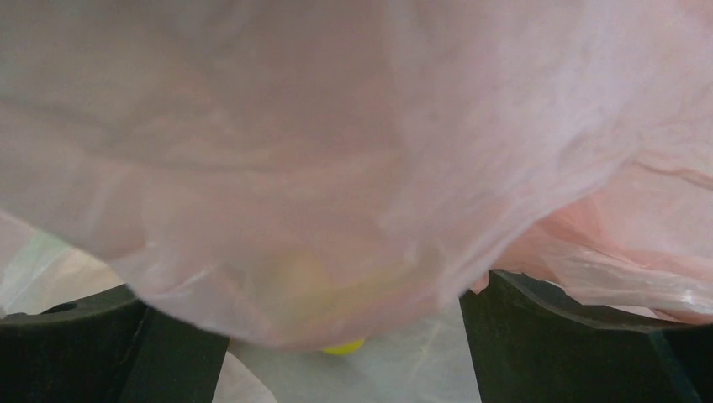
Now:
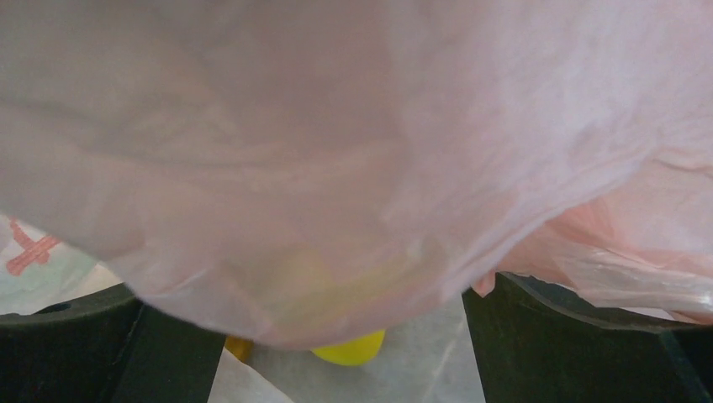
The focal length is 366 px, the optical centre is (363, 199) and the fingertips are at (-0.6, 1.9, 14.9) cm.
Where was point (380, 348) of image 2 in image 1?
[365, 341]
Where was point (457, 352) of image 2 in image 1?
[440, 347]
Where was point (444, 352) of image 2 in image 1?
[428, 347]
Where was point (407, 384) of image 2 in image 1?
[392, 378]
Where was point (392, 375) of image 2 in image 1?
[378, 369]
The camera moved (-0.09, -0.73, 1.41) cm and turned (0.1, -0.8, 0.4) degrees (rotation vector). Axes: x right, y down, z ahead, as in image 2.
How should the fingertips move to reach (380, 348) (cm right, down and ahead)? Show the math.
Match in image 1: (365, 341)
Lens distortion: too large to triangulate
Depth ≈ 19.7 cm
Right of the camera = (x − centre x) × depth ÷ focal length = (380 − 363) × 19.7 ÷ 366 = 0.9 cm
Down from the camera = (y − centre y) × depth ÷ focal length = (348 − 199) × 19.7 ÷ 366 = 8.0 cm
Offset = (right, down, depth) − fingertips = (0.9, 8.0, 19.7) − (-0.6, 1.9, 14.9) = (1.5, 6.1, 4.8) cm
Between the fingers? no
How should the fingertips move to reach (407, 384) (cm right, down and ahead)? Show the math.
Match in image 1: (392, 378)
Lens distortion: small
With the camera's turn undone = (392, 378) rotated by (-0.1, 0.8, -0.4) degrees = (398, 379)
Parallax in x = 398 − 407 = -9 px, too small to triangulate
Depth ≈ 19.2 cm
Right of the camera = (x − centre x) × depth ÷ focal length = (407 − 363) × 19.2 ÷ 366 = 2.3 cm
Down from the camera = (y − centre y) × depth ÷ focal length = (384 − 199) × 19.2 ÷ 366 = 9.7 cm
Offset = (right, down, depth) − fingertips = (2.3, 9.7, 19.2) − (-0.6, 1.9, 14.9) = (2.9, 7.8, 4.3) cm
Between the fingers? no
